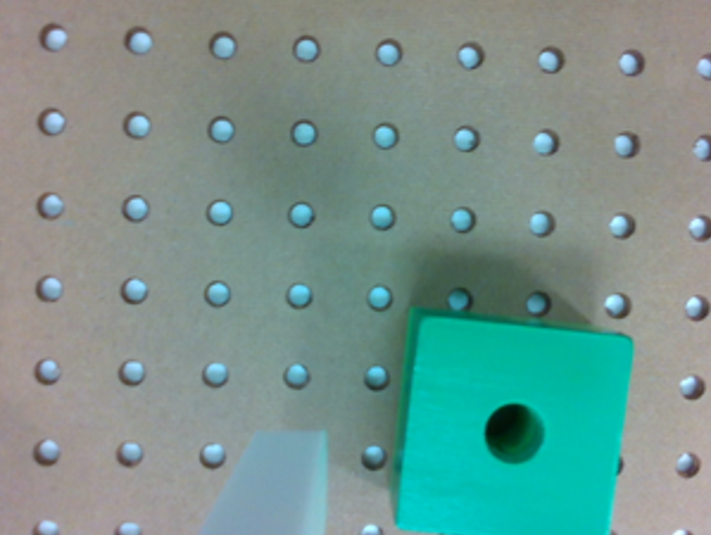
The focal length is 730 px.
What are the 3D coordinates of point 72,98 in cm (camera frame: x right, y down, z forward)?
(-8.5, -5.1, 22.3)

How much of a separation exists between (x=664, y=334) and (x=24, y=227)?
202 millimetres

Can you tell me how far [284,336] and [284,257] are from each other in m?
0.03

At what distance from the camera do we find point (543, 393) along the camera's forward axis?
0.20m

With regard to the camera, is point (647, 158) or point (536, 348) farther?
point (647, 158)

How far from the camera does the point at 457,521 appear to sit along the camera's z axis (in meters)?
0.20

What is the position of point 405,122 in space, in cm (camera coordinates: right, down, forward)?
(1.6, -4.5, 22.6)

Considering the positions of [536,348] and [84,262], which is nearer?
[536,348]

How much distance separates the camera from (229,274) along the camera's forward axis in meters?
0.23

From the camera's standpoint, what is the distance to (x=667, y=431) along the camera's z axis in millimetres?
234

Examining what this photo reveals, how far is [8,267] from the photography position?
225 mm

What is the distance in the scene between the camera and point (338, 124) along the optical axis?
8.88 inches

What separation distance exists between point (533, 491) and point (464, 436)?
25 millimetres

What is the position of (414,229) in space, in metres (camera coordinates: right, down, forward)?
(0.019, -0.012, 0.228)

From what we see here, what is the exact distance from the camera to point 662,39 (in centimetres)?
22.8

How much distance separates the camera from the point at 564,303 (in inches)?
9.08

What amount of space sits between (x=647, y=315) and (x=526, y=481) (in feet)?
0.23

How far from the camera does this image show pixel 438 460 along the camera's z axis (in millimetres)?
201

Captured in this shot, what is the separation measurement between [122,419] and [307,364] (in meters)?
0.06

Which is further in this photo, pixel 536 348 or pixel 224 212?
pixel 224 212

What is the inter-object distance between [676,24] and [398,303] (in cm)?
12.3
